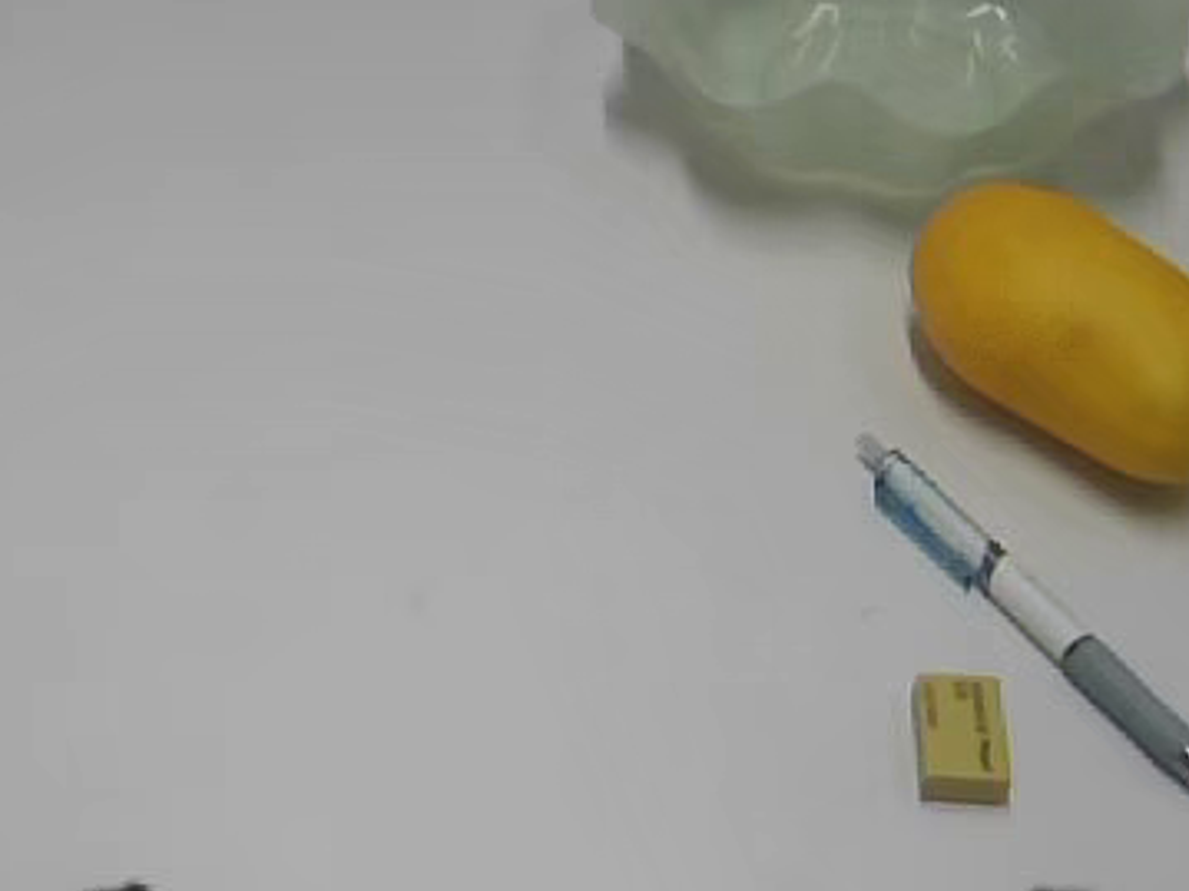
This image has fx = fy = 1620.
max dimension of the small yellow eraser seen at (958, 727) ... 3.3 cm
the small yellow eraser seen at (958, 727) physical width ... 2.1 cm
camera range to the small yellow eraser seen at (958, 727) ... 41.2 cm
